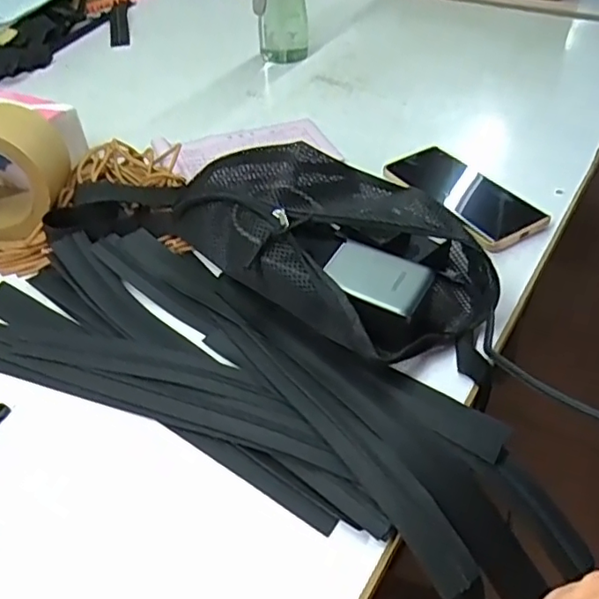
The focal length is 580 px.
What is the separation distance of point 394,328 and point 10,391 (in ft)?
0.920

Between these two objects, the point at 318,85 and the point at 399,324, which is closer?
the point at 399,324

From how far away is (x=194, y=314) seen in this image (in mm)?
470

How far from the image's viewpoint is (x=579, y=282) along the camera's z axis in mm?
1612

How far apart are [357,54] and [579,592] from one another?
2.659 ft

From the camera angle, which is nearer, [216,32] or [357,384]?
[357,384]

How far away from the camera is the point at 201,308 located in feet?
1.555

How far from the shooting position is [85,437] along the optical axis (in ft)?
1.297

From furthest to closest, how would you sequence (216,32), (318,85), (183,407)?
(216,32) > (318,85) > (183,407)

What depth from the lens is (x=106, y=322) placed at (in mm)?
455

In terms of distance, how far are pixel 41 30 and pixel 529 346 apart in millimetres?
1493

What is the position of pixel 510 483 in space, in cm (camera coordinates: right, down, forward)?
(13.4, 11.6, 36.7)

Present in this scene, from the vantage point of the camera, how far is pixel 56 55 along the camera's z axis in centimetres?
84.9

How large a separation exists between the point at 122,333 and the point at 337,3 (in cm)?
84.2

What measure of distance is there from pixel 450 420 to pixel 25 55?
2.611 ft

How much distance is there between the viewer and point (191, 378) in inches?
16.34

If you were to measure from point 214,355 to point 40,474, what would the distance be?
0.460 ft

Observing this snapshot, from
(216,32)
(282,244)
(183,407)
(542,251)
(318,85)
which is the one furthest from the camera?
(216,32)

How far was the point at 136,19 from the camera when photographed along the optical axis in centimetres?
93.7

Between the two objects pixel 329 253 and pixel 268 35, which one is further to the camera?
pixel 268 35

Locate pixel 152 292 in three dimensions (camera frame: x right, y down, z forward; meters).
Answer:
(-0.123, -0.006, 0.485)

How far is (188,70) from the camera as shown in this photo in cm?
92.0

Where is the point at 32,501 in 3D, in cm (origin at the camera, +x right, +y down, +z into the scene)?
(-16.9, 12.8, 36.7)
